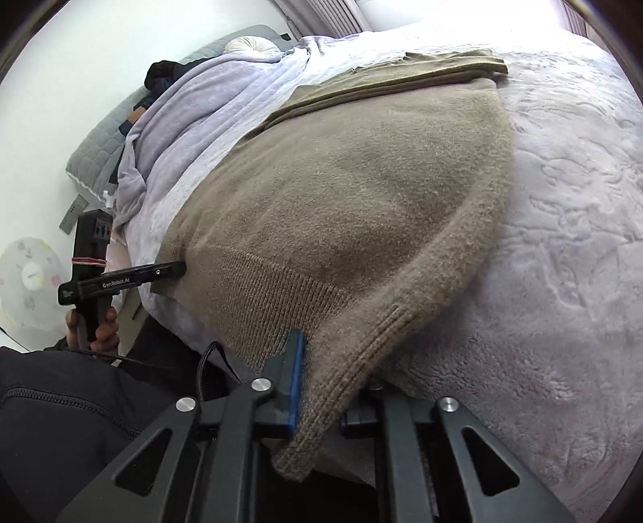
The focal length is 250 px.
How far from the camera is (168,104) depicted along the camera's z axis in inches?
25.31

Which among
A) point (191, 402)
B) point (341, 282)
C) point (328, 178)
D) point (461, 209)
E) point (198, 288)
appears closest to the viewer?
point (191, 402)

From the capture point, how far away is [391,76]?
0.816ft

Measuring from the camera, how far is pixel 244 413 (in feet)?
0.219

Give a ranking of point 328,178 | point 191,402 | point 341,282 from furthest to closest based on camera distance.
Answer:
point 328,178, point 341,282, point 191,402

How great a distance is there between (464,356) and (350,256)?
0.226 feet

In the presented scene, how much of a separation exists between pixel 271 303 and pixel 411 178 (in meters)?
0.102

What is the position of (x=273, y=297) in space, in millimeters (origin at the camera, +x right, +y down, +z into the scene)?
(-22, 12, 136)

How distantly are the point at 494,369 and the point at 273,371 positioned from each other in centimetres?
8.2

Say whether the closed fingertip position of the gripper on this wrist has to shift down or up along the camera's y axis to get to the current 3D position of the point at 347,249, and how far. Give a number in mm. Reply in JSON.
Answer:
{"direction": "up", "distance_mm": 49}

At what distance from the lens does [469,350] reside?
72 millimetres

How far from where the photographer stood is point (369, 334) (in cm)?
8.3

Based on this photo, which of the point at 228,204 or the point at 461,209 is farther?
the point at 228,204

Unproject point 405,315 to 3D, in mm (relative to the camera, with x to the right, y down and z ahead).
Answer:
(30, 13, 78)

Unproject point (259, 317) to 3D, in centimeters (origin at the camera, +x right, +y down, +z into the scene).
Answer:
(-3.1, 2.4, 13.8)

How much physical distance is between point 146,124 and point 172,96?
0.148 m

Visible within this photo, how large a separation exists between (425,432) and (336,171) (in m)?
0.154

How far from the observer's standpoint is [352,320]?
0.096m

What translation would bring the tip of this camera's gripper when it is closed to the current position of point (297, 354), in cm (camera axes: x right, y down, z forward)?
(-0.8, -0.3, -2.8)

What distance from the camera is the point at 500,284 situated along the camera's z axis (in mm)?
72

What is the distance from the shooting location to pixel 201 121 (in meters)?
0.722

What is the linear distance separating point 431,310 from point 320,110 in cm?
33.0

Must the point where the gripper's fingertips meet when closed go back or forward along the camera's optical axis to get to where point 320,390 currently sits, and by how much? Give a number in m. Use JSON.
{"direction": "back", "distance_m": 0.047}

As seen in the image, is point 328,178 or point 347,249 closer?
point 347,249

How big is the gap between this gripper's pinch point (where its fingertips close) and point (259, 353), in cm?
3.2

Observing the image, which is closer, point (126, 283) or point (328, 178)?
point (328, 178)

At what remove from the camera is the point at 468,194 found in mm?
93
